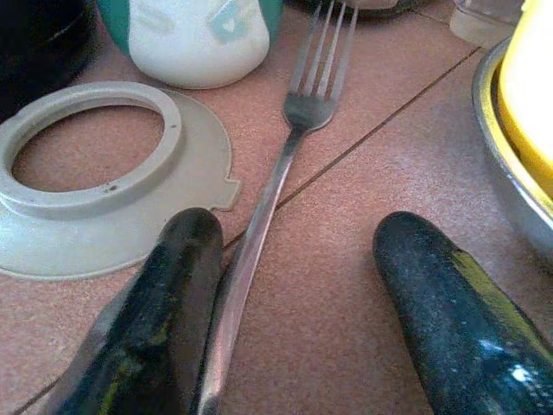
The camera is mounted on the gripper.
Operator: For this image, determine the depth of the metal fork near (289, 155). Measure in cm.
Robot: 13.4 centimeters
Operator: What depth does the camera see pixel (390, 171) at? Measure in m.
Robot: 0.133 meters
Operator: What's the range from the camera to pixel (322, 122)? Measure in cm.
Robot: 14.8 centimeters
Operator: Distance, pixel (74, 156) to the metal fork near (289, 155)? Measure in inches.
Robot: 3.2 inches
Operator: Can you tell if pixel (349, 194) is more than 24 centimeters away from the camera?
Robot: no
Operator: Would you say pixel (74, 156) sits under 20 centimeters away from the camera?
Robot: yes
